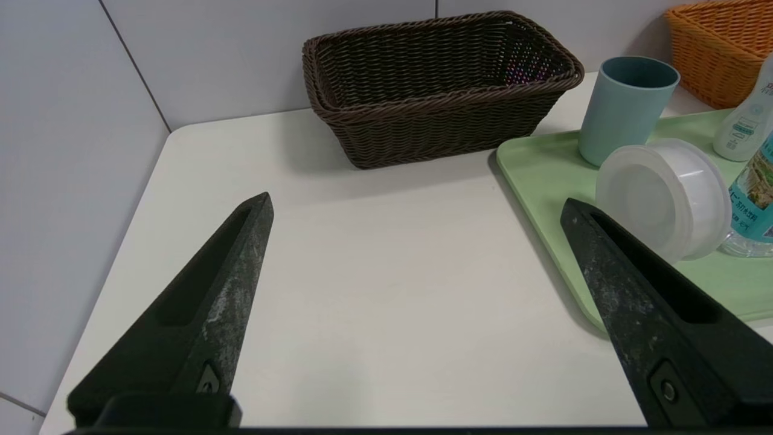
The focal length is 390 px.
Query: How wide should I open the fingers to get around the cup at (625, 106)?
Result: about 7.0 centimeters
Query: The cup at (625, 106) — depth?
Result: about 38.1 centimeters
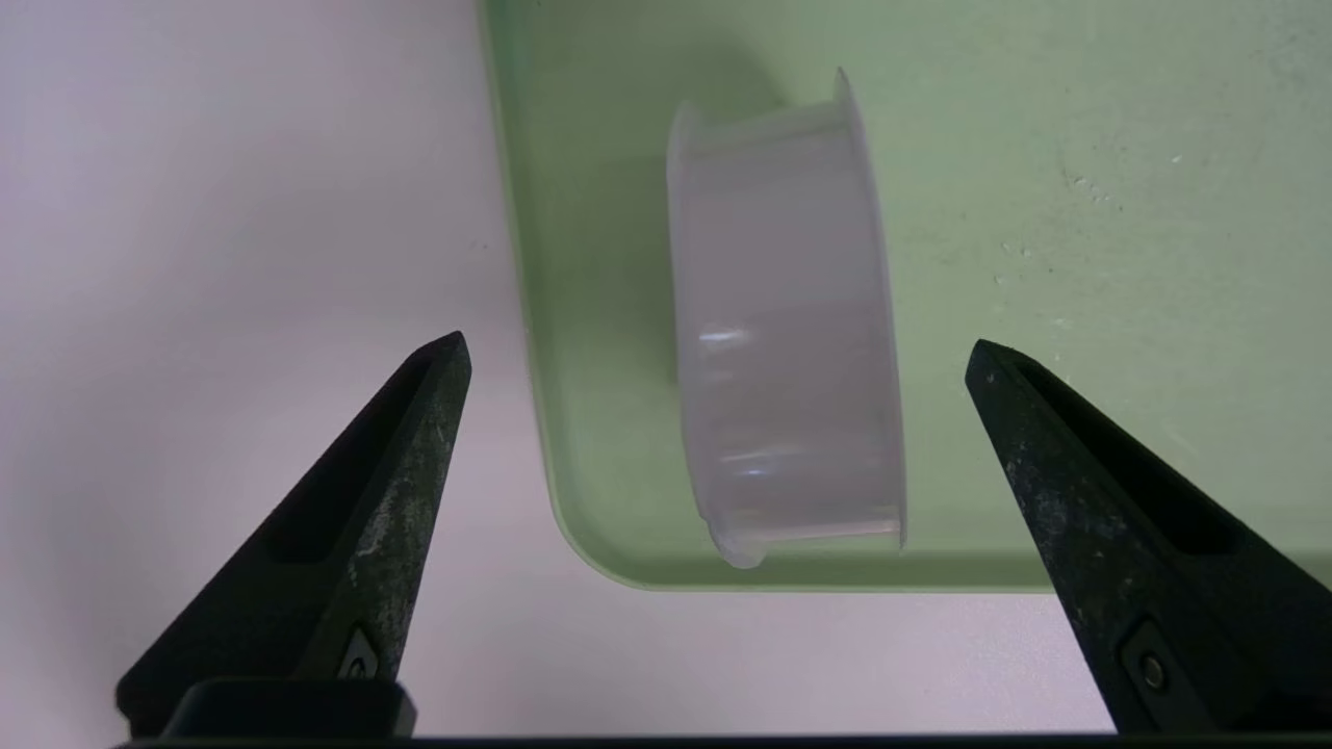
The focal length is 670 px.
Query: How wide should I open the fingers to get around the round white case at (785, 324)?
Result: about 3.4 centimeters
Query: The round white case at (785, 324) — depth?
Result: about 10.6 centimeters
